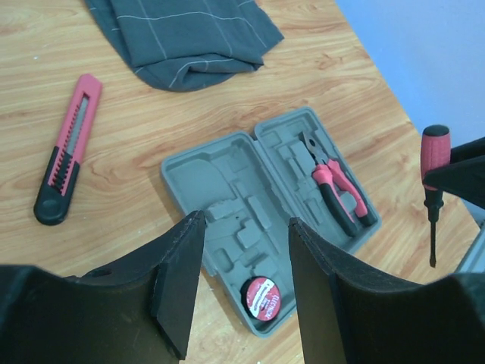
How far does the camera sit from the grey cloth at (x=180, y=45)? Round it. 35 centimetres
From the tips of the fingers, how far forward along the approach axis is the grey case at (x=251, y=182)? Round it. 15 centimetres
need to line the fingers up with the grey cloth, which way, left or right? left
